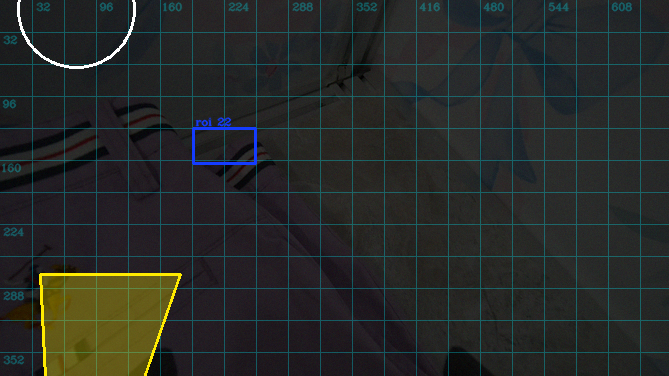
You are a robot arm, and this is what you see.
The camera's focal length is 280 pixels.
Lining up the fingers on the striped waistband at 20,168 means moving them 0.14 m left and 0.04 m up.
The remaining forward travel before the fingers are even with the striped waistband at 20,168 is 0.06 m.
